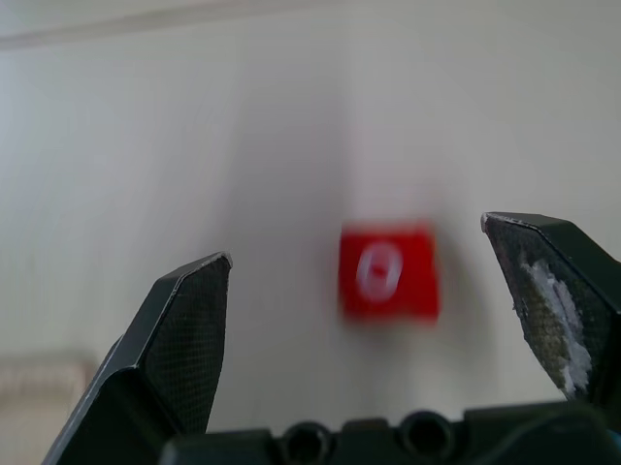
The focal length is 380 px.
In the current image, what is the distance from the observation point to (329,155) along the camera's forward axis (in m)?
0.144

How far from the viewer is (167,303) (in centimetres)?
7.2

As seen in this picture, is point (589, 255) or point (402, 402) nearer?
point (589, 255)

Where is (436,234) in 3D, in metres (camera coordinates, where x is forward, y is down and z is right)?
(0.121, 0.001, 0.041)

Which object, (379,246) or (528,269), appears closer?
(528,269)

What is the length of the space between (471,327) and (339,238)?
0.047 m

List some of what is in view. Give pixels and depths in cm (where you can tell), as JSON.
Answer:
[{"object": "blurred red block", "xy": [388, 271], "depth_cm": 11.1}, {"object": "pale table", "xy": [146, 145]}]

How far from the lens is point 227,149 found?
0.496ft

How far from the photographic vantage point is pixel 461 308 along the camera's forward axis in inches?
4.35

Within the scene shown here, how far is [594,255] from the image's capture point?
0.225 ft

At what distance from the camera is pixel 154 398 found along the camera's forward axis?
0.063 meters

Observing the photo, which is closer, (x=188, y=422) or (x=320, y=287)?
(x=188, y=422)

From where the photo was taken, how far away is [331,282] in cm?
11.8

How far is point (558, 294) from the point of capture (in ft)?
0.232

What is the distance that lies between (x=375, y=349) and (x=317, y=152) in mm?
75

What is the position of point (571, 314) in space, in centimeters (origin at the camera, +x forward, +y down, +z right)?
(6.7, 1.5, 4.7)

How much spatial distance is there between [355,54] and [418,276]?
106 mm
